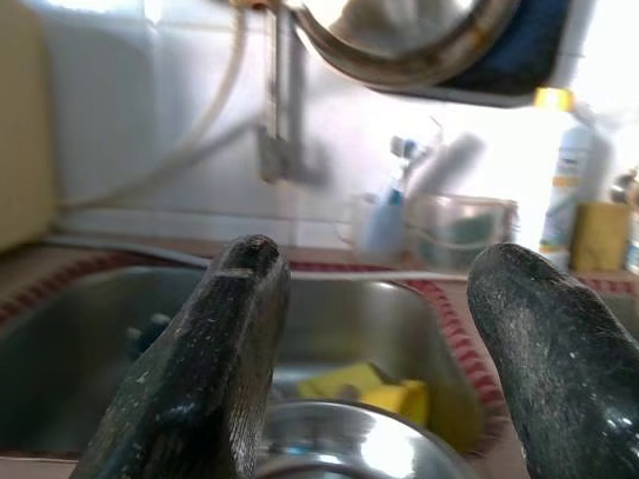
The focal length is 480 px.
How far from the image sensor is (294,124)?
2.037 feet

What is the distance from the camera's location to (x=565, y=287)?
75mm

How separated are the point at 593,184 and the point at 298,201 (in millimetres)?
407

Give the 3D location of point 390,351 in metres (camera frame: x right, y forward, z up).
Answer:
(0.087, 0.584, -0.137)

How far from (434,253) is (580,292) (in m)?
0.481

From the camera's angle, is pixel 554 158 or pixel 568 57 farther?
pixel 568 57

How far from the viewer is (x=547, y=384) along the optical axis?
6.8 cm

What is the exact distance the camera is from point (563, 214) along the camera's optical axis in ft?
1.799

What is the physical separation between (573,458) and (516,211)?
544mm

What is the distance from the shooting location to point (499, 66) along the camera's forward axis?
54.9 cm

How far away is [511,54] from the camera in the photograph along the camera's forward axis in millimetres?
541

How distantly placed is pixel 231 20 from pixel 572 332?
2.012 ft

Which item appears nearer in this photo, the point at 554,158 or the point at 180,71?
the point at 554,158

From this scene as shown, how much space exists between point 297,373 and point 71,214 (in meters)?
0.374

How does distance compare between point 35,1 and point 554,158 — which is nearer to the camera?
point 554,158

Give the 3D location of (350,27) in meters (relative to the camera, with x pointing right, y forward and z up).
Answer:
(0.035, 0.529, 0.241)

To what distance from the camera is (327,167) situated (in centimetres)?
63.5

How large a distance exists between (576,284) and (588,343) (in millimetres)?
16

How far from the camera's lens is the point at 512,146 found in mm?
587

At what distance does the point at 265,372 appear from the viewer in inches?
3.17

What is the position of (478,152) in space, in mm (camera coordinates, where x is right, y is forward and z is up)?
(214, 624, 118)
